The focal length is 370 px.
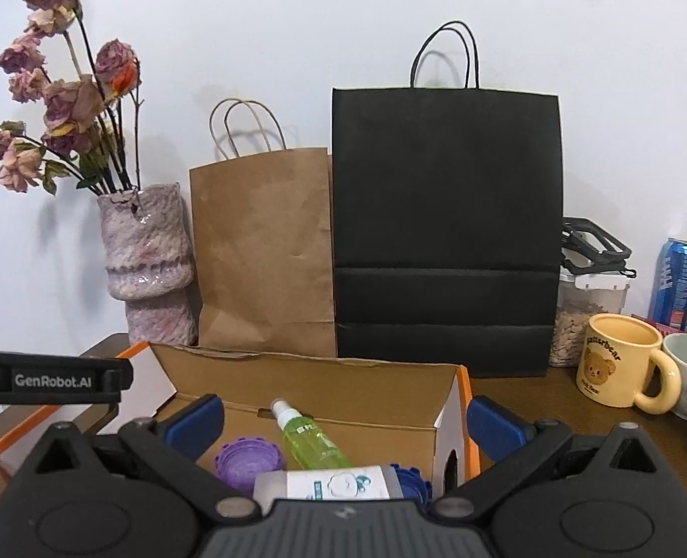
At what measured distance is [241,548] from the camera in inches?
1.66

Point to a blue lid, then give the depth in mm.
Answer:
(414, 482), 217 mm

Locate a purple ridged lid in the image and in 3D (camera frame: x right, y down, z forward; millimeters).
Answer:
(246,459), at (-75, 137, 255)

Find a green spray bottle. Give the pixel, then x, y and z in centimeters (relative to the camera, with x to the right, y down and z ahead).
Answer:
[308, 437], at (-2.7, 12.3, 27.2)

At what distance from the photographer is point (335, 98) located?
1.219ft

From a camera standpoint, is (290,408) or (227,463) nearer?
(227,463)

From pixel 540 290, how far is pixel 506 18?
0.38m

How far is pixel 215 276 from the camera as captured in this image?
49.7 centimetres

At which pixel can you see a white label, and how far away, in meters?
[331,485], 0.185 meters

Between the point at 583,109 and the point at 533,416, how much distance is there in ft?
1.38

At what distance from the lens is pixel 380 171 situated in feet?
1.25

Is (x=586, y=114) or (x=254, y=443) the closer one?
(x=254, y=443)

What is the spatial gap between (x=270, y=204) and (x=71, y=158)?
1.120 ft

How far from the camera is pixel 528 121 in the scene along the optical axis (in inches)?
13.23

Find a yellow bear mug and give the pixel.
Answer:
(622, 364)

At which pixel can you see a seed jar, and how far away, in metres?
(577,319), 0.383 metres

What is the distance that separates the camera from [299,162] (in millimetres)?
441

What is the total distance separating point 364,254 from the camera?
0.40 metres

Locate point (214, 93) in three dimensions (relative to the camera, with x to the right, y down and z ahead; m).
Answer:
(-0.191, -0.280, 0.484)

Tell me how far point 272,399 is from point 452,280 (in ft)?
0.73

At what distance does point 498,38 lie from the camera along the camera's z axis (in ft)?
1.33

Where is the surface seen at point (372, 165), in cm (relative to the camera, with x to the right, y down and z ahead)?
(3.0, -12.0, 38.0)

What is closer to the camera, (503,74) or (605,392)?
(605,392)
